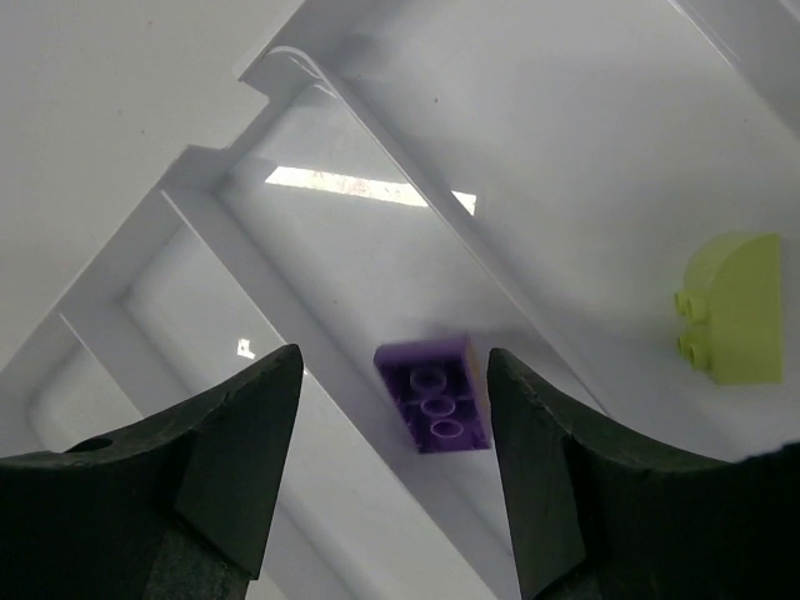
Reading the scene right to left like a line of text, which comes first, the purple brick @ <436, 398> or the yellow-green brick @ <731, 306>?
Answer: The yellow-green brick
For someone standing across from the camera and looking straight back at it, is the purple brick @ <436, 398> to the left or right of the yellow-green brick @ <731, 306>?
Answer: Right
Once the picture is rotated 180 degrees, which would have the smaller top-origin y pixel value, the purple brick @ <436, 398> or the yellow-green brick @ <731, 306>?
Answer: The purple brick
